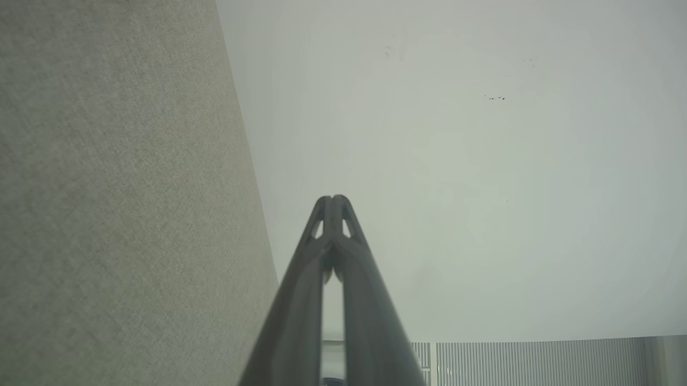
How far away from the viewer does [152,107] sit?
0.188m

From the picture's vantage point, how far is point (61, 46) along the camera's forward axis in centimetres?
12.4

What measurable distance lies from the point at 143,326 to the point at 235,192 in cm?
17.7

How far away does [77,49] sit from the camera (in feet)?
0.434

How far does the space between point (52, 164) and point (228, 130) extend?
19.8 cm

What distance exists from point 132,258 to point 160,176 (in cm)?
6.1

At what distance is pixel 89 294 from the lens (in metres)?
0.142

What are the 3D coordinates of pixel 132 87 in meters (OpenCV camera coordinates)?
(-0.139, -0.064, 0.170)

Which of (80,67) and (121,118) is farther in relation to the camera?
(121,118)

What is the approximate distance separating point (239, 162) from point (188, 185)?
115mm

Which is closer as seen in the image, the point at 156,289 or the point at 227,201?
the point at 156,289

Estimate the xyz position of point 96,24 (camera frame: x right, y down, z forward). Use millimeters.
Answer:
(-141, -91, 142)

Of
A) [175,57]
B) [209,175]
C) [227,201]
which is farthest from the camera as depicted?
[227,201]

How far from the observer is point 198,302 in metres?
0.246

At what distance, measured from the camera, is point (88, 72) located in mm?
139

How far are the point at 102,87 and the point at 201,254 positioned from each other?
0.529 ft

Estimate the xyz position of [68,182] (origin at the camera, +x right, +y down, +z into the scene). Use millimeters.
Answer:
(-142, 0, 130)

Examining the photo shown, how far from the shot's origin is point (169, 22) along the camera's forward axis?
0.206m

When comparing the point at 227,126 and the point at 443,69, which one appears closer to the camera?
the point at 227,126

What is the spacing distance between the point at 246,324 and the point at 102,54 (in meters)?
0.345

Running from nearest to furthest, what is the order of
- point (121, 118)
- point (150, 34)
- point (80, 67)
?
point (80, 67) → point (121, 118) → point (150, 34)

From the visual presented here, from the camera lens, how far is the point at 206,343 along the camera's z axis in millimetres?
261

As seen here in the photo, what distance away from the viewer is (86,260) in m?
0.140
